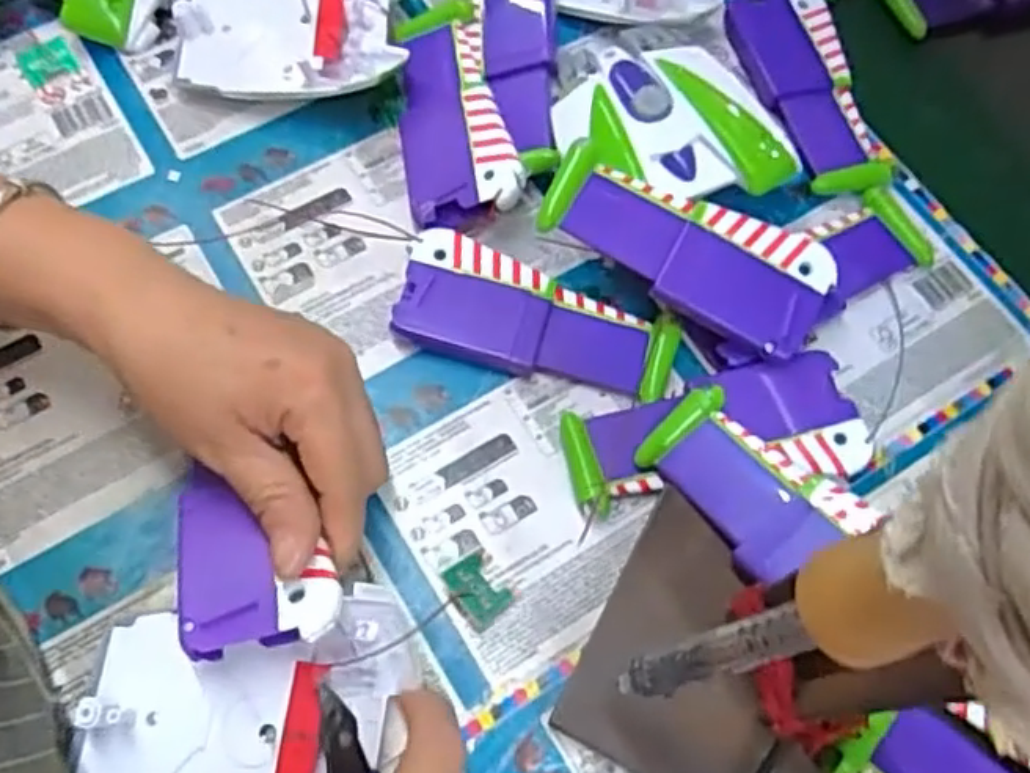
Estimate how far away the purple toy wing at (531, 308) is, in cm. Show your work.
Edge pixels: (405, 277), (675, 357)
Physical size ≈ 12.1 cm
Apparent size = sqrt((675 - 405)^2 + (357 - 277)^2) = 282 px
Focal length ≈ 910 px
Depth = focal length * physical size / apparent size = 910 * 12.1 / 282 = 39.0 cm
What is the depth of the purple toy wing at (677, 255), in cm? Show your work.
Edge pixels: (547, 190), (828, 314)
Physical size ≈ 12.7 cm
Apparent size = sqrt((828 - 547)^2 + (314 - 190)^2) = 307 px
Depth = focal length * physical size / apparent size = 910 * 12.7 / 307 = 37.6 cm
